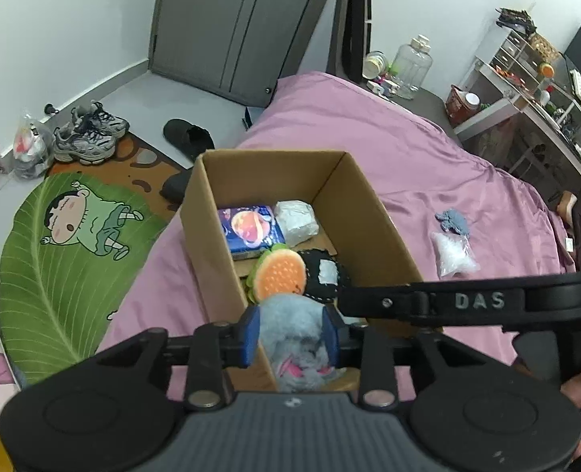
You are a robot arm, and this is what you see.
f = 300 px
[request] Of the surface at (137, 315) and the surface at (411, 141), which one is farther from the camera? Reply in plain English.
[reply] The surface at (411, 141), it's more distant.
[request] which one is more distant the surface at (176, 239) or the surface at (159, 368)
Reply in plain English.
[reply] The surface at (176, 239) is farther.
[request] What's the depth to the surface at (228, 293)? Reply in plain English.
[reply] Roughly 19.6 cm from the viewpoint.
[request] So how far away from us is the surface at (384, 240) in this picture? Reply in plain English.
[reply] It's about 27.5 cm away.
[request] Estimate the camera's range to the surface at (535, 267). Reply in plain English.
[reply] Somewhere near 44.1 cm.
